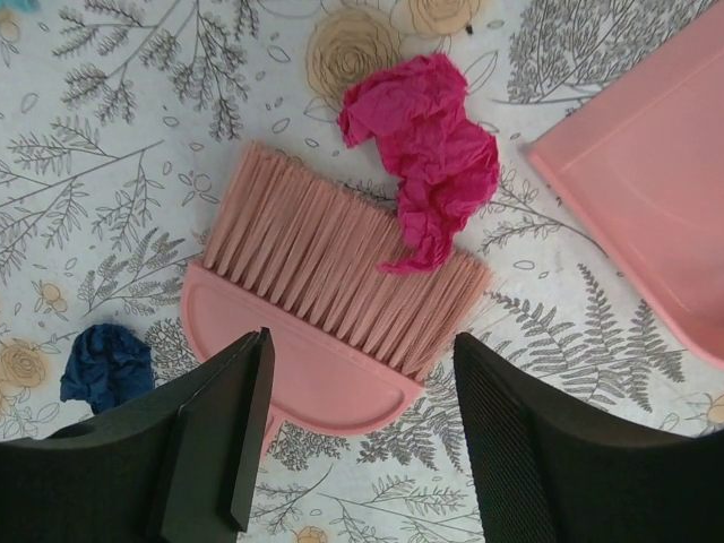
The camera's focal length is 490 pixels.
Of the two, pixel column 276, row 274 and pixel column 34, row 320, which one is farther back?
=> pixel column 34, row 320
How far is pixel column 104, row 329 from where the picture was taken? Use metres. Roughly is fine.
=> 0.24
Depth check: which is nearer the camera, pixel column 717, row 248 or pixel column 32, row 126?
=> pixel column 717, row 248
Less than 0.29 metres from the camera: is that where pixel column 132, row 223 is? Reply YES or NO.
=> YES.
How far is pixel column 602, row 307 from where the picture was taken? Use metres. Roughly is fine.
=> 0.21
